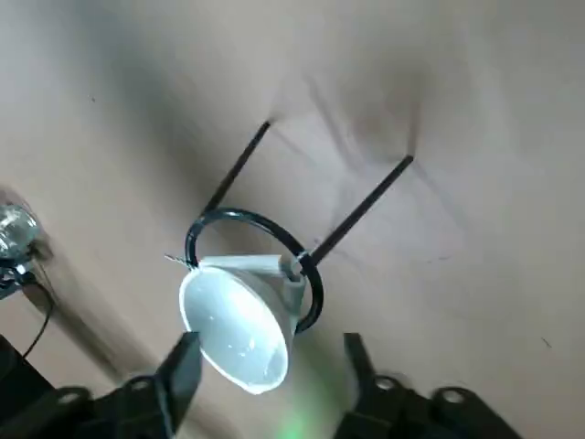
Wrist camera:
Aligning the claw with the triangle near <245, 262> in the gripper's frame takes 14 millimeters to the left and 34 millimeters up.
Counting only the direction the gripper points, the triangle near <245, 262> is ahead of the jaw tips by 13 millimeters.
